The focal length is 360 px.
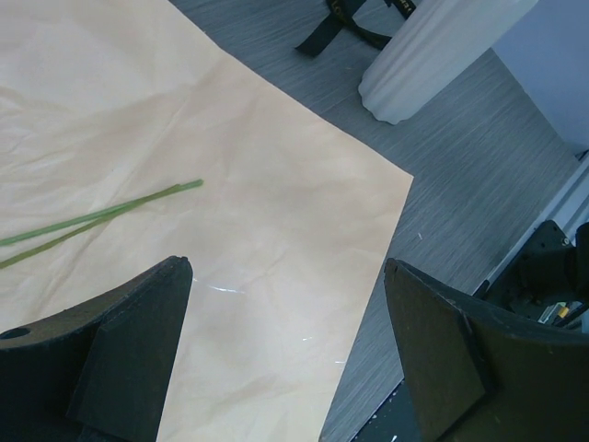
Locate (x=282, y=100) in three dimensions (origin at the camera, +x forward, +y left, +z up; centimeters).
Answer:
(41.1, 1.4, 13.9)

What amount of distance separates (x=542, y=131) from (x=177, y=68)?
0.55 m

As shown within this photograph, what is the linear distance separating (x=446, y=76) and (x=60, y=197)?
15.56 inches

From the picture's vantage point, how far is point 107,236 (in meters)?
0.32

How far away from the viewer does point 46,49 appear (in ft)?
1.03

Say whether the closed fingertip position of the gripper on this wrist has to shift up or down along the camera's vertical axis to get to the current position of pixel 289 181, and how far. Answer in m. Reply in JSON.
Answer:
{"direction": "up", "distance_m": 0.062}

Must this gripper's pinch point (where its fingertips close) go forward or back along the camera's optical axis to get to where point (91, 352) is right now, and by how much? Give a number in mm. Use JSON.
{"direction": "back", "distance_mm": 74}

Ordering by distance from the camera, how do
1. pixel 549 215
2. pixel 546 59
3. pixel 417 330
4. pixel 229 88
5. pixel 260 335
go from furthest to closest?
pixel 546 59
pixel 549 215
pixel 229 88
pixel 260 335
pixel 417 330

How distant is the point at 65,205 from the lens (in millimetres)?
310

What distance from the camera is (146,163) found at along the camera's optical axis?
34.3 centimetres

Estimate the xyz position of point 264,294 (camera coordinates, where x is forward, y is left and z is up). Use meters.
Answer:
(0.348, 0.030, -0.069)

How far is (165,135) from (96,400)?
0.32 m

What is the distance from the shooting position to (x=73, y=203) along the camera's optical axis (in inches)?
12.29

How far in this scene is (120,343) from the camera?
8.8 cm

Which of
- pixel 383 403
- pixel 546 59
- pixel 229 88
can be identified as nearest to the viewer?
pixel 383 403

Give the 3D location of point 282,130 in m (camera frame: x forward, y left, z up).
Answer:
(0.401, 0.015, 0.103)

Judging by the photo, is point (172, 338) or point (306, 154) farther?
point (306, 154)

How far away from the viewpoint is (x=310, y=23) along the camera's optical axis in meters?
0.47

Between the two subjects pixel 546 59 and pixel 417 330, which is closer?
pixel 417 330

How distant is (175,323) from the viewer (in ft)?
0.43

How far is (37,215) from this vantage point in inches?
11.83

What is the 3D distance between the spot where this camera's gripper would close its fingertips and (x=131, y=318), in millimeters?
69

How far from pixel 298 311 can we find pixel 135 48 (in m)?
0.30

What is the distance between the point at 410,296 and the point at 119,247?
0.904ft

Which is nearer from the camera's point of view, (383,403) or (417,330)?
(417,330)

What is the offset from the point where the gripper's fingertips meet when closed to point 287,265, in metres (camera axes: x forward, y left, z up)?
(0.214, 0.005, -0.025)

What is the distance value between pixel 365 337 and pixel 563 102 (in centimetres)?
52.6
